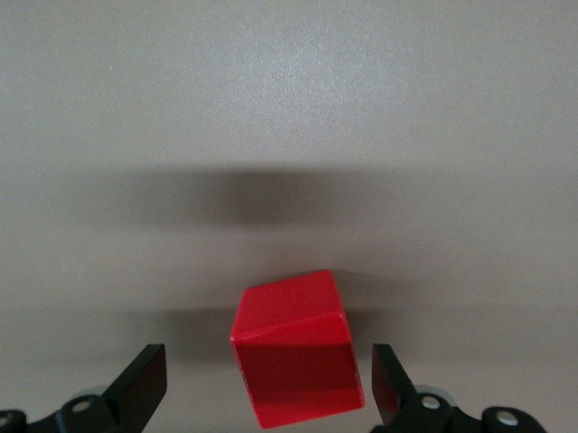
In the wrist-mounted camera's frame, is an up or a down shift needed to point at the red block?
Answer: up
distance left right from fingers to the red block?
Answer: 1cm right
